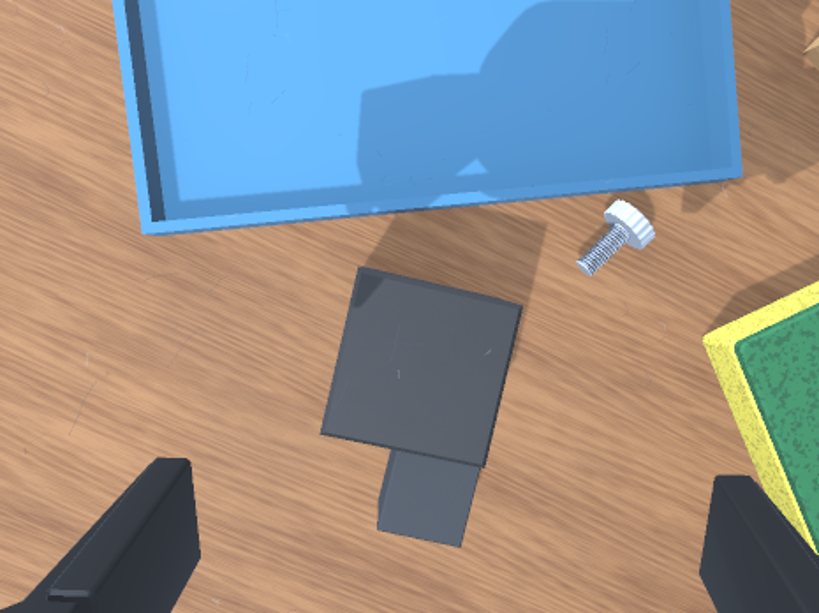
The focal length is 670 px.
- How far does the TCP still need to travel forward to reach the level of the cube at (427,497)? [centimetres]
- Looks like 9.2 centimetres.
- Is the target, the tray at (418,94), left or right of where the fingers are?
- Left, as far as I can tell.
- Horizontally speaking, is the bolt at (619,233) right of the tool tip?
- Yes.
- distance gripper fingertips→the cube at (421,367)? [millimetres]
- 83 millimetres, roughly.
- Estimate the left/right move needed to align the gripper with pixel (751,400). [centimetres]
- Close to 10.7 centimetres right.
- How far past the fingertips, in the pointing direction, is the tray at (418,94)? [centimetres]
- The tray at (418,94): 15.2 centimetres.
